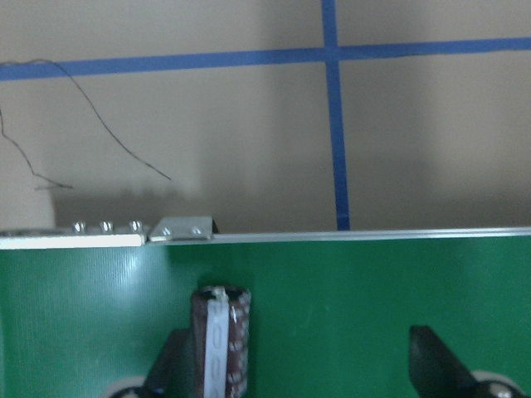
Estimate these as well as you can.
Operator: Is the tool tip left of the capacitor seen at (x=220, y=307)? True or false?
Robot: False.
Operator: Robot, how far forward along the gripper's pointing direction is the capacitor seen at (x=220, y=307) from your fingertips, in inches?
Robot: 1.8 inches ahead.
